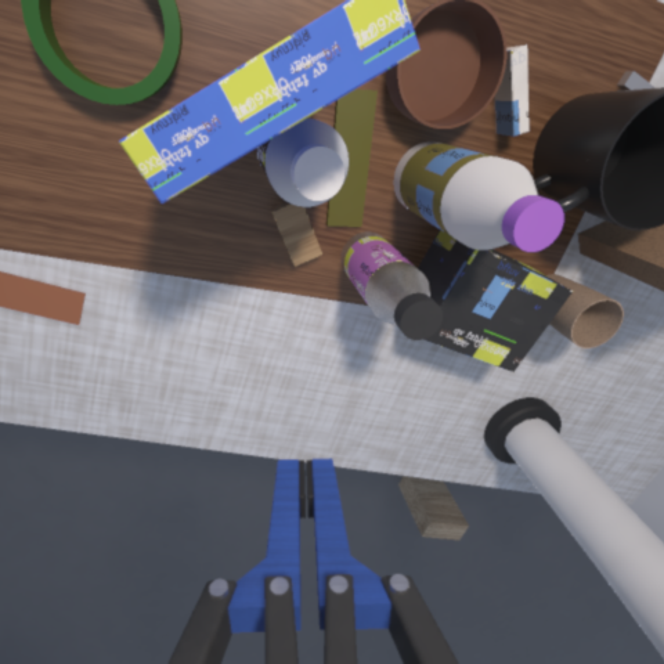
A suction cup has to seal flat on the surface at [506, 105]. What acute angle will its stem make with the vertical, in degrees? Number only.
88
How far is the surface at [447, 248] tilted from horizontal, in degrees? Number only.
90
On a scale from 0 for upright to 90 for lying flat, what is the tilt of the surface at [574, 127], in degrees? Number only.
4
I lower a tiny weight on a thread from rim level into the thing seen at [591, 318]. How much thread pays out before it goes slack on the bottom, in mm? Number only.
70
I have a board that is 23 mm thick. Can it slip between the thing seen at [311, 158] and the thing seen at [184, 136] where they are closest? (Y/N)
N.
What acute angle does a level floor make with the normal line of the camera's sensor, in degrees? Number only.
59
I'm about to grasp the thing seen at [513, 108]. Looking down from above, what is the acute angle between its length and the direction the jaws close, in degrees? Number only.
76
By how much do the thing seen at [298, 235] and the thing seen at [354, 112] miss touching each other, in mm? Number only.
13
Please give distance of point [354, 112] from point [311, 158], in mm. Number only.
130
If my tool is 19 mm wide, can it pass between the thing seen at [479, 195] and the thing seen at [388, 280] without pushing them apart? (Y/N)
Y.
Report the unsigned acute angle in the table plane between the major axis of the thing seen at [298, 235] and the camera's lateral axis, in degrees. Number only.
71
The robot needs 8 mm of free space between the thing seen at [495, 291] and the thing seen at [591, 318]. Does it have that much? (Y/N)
Y.
